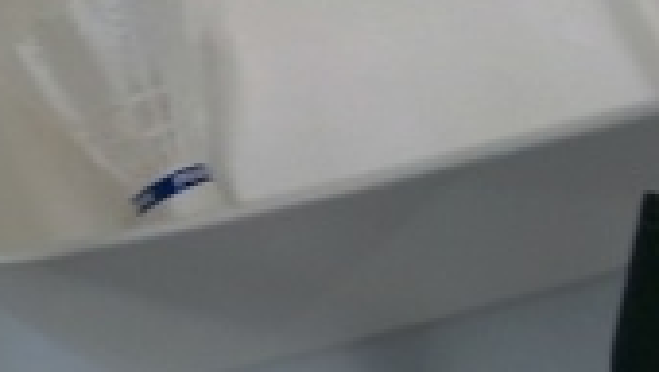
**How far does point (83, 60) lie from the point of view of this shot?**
Around 0.255 meters

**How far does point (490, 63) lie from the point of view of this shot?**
Around 0.305 meters

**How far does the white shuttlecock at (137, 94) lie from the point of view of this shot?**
Around 0.258 meters

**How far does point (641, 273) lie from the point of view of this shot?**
Around 0.099 meters

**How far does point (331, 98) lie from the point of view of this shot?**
Around 0.299 meters

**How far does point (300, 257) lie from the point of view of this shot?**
Around 0.154 meters

